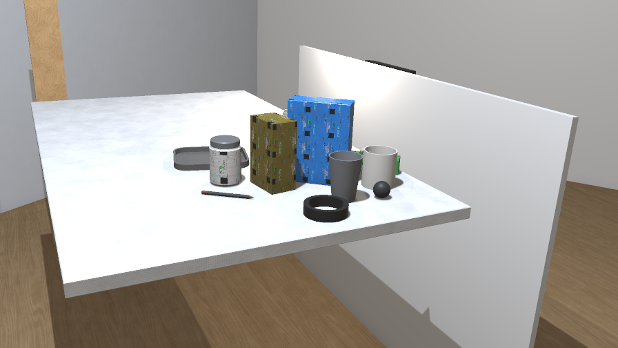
### How far off is the mug at 379,166 from whoever took this picture? Answer in a sentence.
It's 1.31 metres away.

### i need the depth for the jar at 225,160
Tell me briefly.
Approximately 1.29 metres.

### What's the z-distance of the spot at 343,199 from the camera? Answer in a sentence.
It's 1.20 metres away.

### depth of the cup at 345,174
Answer in a sentence.
I'd estimate 1.22 metres.

### Identify the one closer to the camera: the spot at 463,195 or the spot at 289,171. Answer in a sentence.
The closer one is the spot at 289,171.

### Work out how far the mug at 379,166 is from the jar at 225,160. Tell me briefly.
Roughly 0.36 metres.

